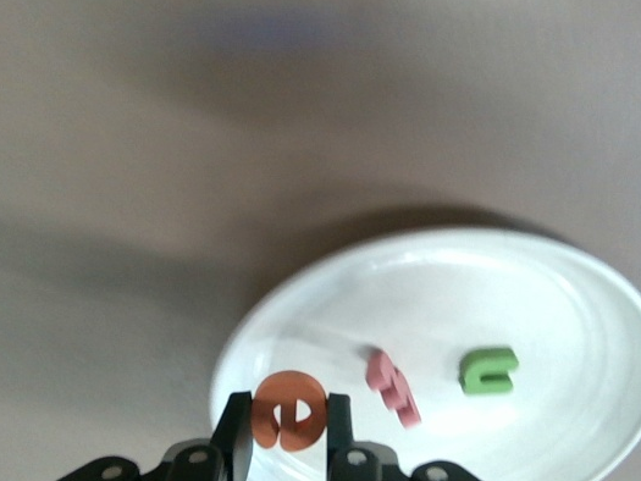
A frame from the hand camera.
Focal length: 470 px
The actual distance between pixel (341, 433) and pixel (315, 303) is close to 7 cm.
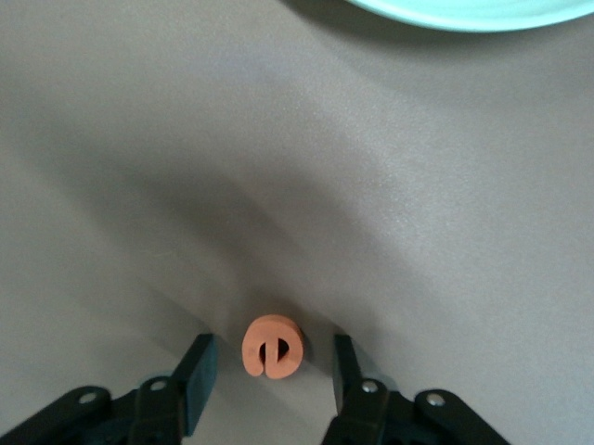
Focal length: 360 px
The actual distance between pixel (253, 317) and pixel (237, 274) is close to 2 cm.
